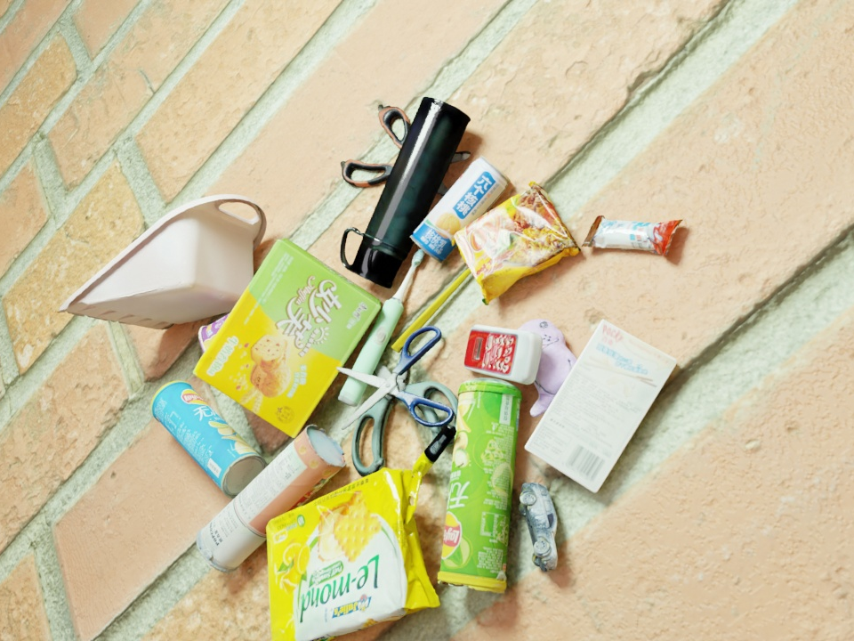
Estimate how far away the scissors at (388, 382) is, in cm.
98.2
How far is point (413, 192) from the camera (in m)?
1.02
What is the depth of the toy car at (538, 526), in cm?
83.7
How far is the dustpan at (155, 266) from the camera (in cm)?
120.2
